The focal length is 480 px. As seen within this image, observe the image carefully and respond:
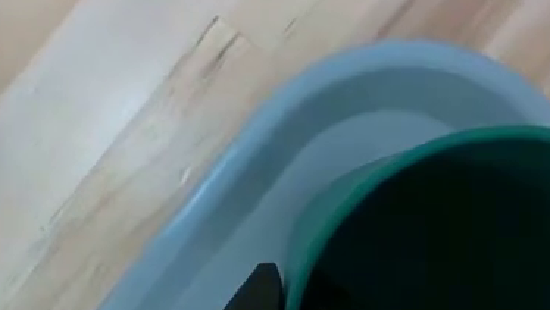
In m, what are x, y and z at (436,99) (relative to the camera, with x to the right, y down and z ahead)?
(0.059, -0.020, 0.184)

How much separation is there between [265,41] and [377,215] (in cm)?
7.9

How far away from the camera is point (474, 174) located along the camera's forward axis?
0.435ft

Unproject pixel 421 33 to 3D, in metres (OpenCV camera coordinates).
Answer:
(0.056, -0.047, 0.193)

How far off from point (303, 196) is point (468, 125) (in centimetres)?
6.8

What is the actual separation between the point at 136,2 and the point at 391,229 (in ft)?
0.413

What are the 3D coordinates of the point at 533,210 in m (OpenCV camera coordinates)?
(0.065, 0.014, 0.124)

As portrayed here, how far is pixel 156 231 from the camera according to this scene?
0.180m

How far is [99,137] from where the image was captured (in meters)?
0.180

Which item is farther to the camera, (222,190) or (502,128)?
(222,190)

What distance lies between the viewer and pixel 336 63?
173 mm

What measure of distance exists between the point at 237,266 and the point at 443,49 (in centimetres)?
10.8

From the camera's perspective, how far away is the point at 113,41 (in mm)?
182

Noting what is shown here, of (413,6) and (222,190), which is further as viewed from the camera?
(413,6)

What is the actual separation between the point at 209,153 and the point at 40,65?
7.3 cm

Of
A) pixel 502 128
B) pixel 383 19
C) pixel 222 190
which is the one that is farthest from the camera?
pixel 383 19

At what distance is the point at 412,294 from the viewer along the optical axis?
0.155m

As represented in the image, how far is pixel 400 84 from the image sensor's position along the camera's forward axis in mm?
181

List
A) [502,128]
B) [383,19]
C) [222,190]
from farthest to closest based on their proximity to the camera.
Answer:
[383,19] → [222,190] → [502,128]

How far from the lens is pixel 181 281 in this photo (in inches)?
6.89

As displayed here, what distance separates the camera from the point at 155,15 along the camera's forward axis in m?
0.184

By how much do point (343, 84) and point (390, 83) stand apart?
0.017m

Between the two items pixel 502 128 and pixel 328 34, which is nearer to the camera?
pixel 502 128
